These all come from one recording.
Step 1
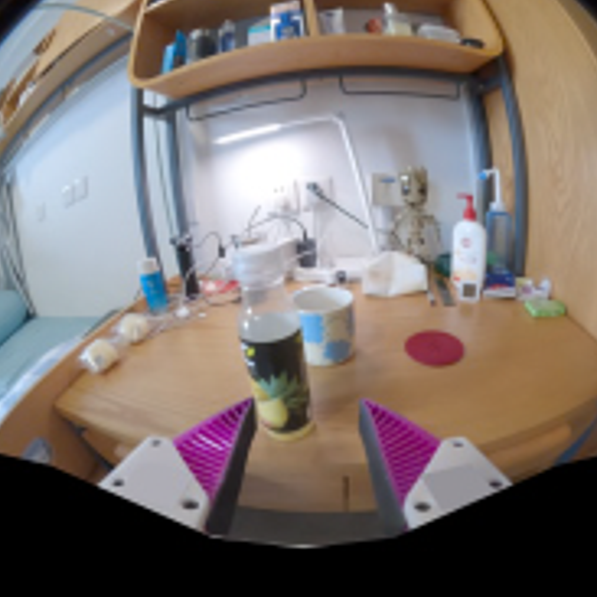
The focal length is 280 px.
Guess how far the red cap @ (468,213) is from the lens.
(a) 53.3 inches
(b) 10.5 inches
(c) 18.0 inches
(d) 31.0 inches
(c) 18.0 inches
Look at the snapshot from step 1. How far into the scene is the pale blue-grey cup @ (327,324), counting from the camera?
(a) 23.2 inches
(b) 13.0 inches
(b) 13.0 inches
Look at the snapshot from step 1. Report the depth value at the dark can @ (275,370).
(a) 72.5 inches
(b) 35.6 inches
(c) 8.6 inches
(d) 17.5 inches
(c) 8.6 inches
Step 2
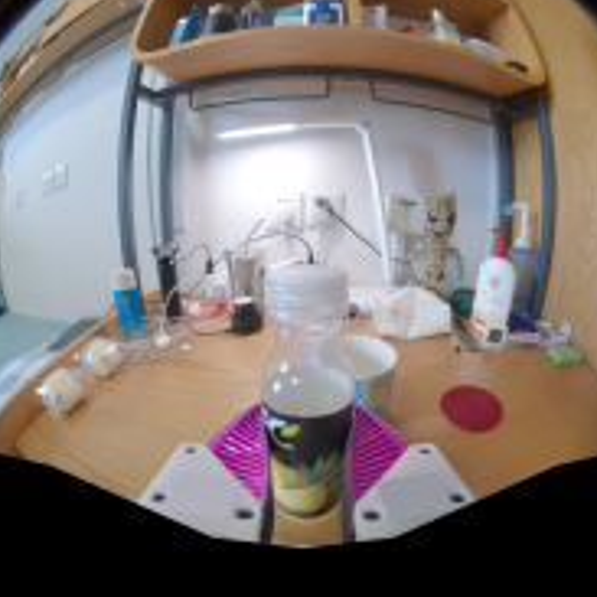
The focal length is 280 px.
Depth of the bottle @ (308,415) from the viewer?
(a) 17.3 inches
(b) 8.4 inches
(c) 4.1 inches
(c) 4.1 inches
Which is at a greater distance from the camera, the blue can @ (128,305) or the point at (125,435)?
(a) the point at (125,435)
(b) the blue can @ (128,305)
(b) the blue can @ (128,305)
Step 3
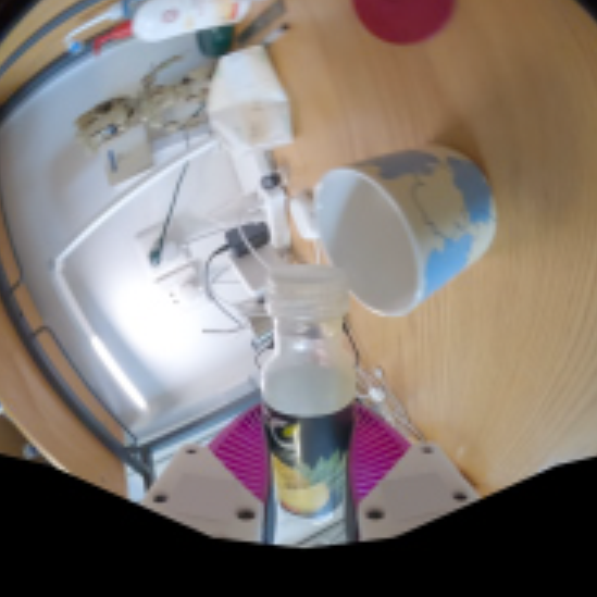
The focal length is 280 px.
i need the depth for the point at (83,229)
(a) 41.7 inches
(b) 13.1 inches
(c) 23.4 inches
(b) 13.1 inches
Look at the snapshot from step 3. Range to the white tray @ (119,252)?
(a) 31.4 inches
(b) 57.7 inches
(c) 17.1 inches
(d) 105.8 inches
(c) 17.1 inches
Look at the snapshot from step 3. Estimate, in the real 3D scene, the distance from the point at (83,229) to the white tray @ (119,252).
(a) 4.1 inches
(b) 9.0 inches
(a) 4.1 inches
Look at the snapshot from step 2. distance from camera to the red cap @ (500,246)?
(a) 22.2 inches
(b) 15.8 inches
(b) 15.8 inches
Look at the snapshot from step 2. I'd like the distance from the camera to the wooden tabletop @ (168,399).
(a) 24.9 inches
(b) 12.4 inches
(b) 12.4 inches
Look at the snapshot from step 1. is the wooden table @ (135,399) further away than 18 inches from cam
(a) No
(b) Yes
(a) No
